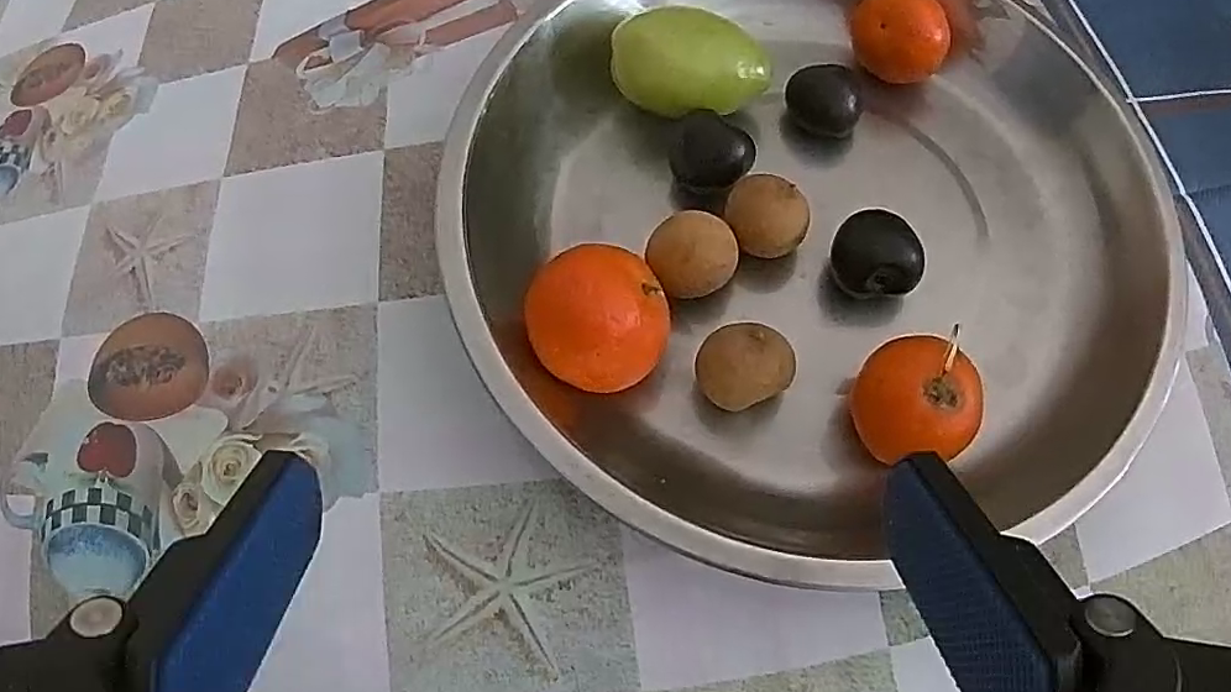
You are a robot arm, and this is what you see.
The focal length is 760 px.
If a gripper can open just wide enough to grasp the green fruit at (677, 58), can it open wide enough to grasp the metal tray at (1028, 181)?
Options: yes | no
Answer: no
When sorting by increasing size, is it an error if the metal tray at (1028, 181) comes later than the green fruit at (677, 58)?
Options: no | yes
Answer: no
Measured horizontally, which side edge of the photo is a longer distance from the metal tray at (1028, 181): right or left?
Options: left | right
Answer: left
To get rid of the part of the metal tray at (1028, 181) with a single half-width crop, which side should I cut away, left or right?
Options: left | right
Answer: right
